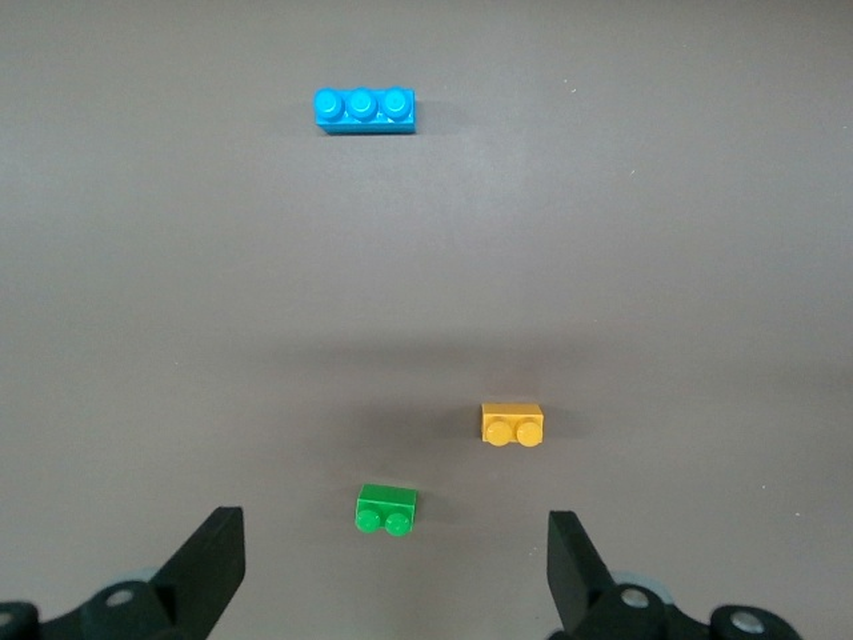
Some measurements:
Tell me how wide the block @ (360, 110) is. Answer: Around 4.1 centimeters
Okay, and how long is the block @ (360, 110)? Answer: Around 9.3 centimeters
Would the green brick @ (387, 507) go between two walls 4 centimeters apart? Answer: No
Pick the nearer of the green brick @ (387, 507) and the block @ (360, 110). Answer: The block
